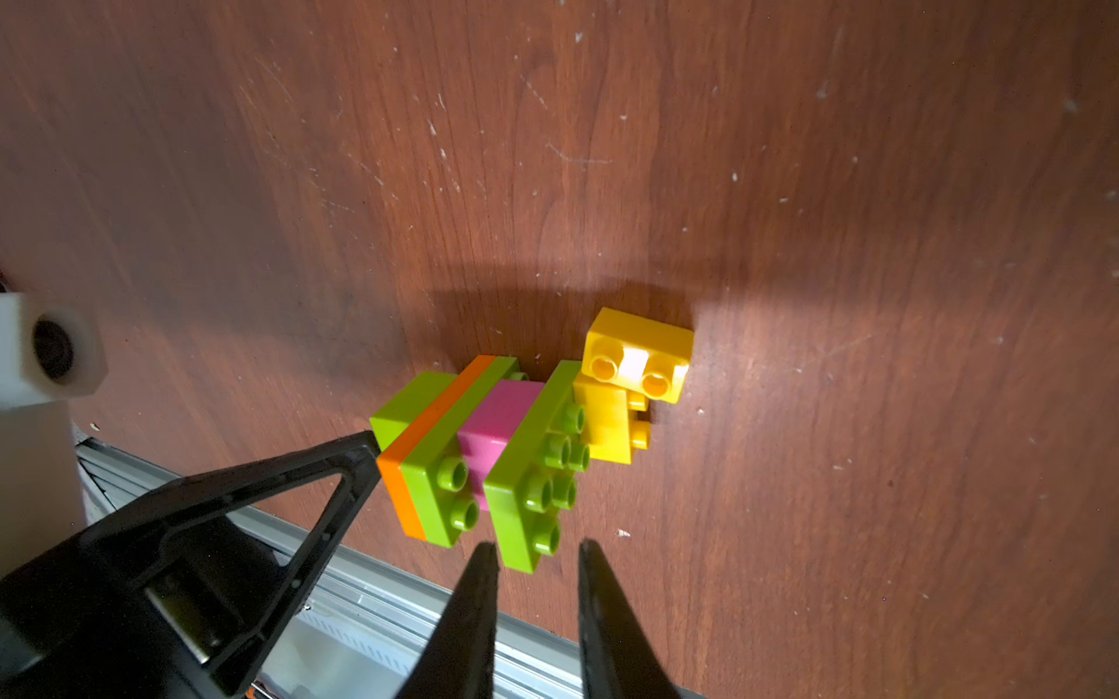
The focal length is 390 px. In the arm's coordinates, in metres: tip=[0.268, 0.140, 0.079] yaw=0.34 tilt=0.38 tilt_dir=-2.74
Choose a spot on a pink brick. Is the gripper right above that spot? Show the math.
Pink brick: at (491, 426)
Going straight down, the gripper lands at: (599, 425)
Offset right in the image: about -0.030 m
Offset up in the image: about 0.008 m
Image right, in the arm's axes = (cos(yaw), sin(yaw)) = (cos(0.34), sin(0.34)) = (0.943, 0.333)
Image up, in the arm's axes = (-sin(yaw), cos(yaw)) = (-0.333, 0.943)
Move = offset right * image right + offset up * image up = -0.030 * (0.943, 0.333) + 0.008 * (-0.333, 0.943) = (-0.031, -0.002) m
Target = tip + move = (0.268, 0.140) + (-0.031, -0.002) = (0.237, 0.138) m
Distance to move = sqrt((-0.031)^2 + (-0.002)^2) = 0.031 m
Lined up (within 0.02 m)? 0.031 >= 0.02, so no
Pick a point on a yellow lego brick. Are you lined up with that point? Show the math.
Yellow lego brick: at (639, 350)
Going straight down, the gripper lands at: (599, 425)
Offset right in the image: about 0.010 m
Offset up in the image: about 0.032 m
Image right, in the arm's axes = (cos(yaw), sin(yaw)) = (cos(0.34), sin(0.34)) = (0.943, 0.333)
Image up, in the arm's axes = (-sin(yaw), cos(yaw)) = (-0.333, 0.943)
Move = offset right * image right + offset up * image up = 0.010 * (0.943, 0.333) + 0.032 * (-0.333, 0.943) = (-0.001, 0.034) m
Target = tip + move = (0.268, 0.140) + (-0.001, 0.034) = (0.267, 0.174) m
Distance to move = sqrt((-0.001)^2 + 0.034^2) = 0.034 m
Lined up (within 0.02 m)? 0.034 >= 0.02, so no
